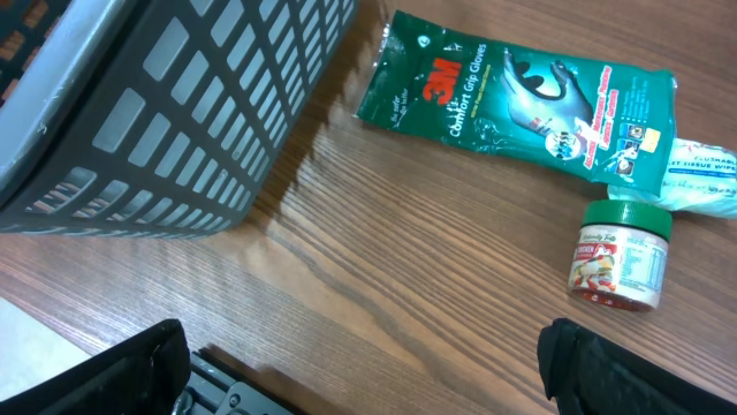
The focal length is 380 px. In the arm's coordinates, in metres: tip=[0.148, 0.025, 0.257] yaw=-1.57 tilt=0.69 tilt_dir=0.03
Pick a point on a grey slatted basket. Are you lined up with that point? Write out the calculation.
Grey slatted basket: pixel (157, 156)
Spot straight below the gripper: (374, 309)
Gap right in the picture ≈ -0.109 m
Gap up in the picture ≈ 0.079 m
Picture right, in the arm's axes = (cos(yaw), sin(yaw)) = (cos(-1.57), sin(-1.57)) = (0.001, -1.000)
Picture up, in the arm's axes = (-sin(yaw), cos(yaw)) = (1.000, 0.001)
Move = gap right × picture right + gap up × picture up = -0.109 × (0.001, -1.000) + 0.079 × (1.000, 0.001) = (0.079, 0.109) m
Goal = tip + move = (0.148, 0.025) + (0.079, 0.109) = (0.227, 0.134) m
Distance to move = √(0.079² + 0.109²) = 0.135 m
Lined up (within 0.02 m)? 0.135 ≥ 0.02, so no
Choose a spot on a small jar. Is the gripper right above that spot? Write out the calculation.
Small jar: pixel (617, 270)
Spot straight below the gripper: (374, 309)
Gap right in the picture ≈ 0.200 m
Gap up in the picture ≈ 0.034 m
Picture right, in the arm's axes = (cos(yaw), sin(yaw)) = (cos(-1.57), sin(-1.57)) = (0.001, -1.000)
Picture up, in the arm's axes = (-sin(yaw), cos(yaw)) = (1.000, 0.001)
Move = gap right × picture right + gap up × picture up = 0.200 × (0.001, -1.000) + 0.034 × (1.000, 0.001) = (0.034, -0.200) m
Goal = tip + move = (0.148, 0.025) + (0.034, -0.200) = (0.182, -0.175) m
Distance to move = √(0.034² + (-0.200)²) = 0.203 m
Lined up (within 0.02 m)? 0.203 ≥ 0.02, so no
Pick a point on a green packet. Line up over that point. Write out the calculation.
Green packet: pixel (569, 113)
Spot straight below the gripper: (374, 309)
Gap right in the picture ≈ 0.192 m
Gap up in the picture ≈ 0.188 m
Picture right, in the arm's axes = (cos(yaw), sin(yaw)) = (cos(-1.57), sin(-1.57)) = (0.001, -1.000)
Picture up, in the arm's axes = (-sin(yaw), cos(yaw)) = (1.000, 0.001)
Move = gap right × picture right + gap up × picture up = 0.192 × (0.001, -1.000) + 0.188 × (1.000, 0.001) = (0.188, -0.192) m
Goal = tip + move = (0.148, 0.025) + (0.188, -0.192) = (0.336, -0.167) m
Distance to move = √(0.188² + (-0.192)²) = 0.269 m
Lined up before the move (within 0.02 m)? 0.269 ≥ 0.02, so no
